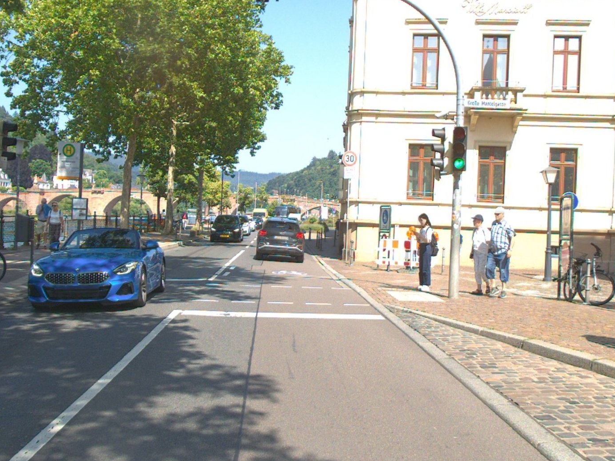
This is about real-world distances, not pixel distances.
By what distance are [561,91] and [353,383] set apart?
943 inches

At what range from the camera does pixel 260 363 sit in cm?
764

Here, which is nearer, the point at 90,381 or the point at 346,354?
the point at 90,381

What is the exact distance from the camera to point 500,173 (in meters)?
28.2

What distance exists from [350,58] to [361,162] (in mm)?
6721

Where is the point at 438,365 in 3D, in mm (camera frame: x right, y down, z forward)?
(1376, 1361, 7644)

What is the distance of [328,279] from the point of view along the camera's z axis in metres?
19.0

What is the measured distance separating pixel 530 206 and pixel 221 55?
46.2ft

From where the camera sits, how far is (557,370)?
7364mm

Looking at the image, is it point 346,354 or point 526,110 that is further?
point 526,110

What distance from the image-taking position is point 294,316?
446 inches

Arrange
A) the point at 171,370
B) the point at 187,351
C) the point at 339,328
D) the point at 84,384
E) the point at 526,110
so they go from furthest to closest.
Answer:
the point at 526,110 > the point at 339,328 > the point at 187,351 > the point at 171,370 > the point at 84,384

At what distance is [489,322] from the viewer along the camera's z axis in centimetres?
1017

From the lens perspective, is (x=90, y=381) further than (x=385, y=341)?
No

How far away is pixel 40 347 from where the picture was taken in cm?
847

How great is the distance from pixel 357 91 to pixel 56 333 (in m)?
20.9

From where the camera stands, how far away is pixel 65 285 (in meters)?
11.5

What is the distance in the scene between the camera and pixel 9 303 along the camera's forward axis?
13.0 meters

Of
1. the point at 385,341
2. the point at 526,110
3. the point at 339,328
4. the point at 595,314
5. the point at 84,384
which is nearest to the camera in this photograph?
the point at 84,384

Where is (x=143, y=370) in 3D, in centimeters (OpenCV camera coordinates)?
(-161, 132, 708)

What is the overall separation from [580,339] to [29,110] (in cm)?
3098

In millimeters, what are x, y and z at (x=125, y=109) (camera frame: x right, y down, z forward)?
(-8616, -5435, 33743)

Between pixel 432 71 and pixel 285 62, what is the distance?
7.00 metres
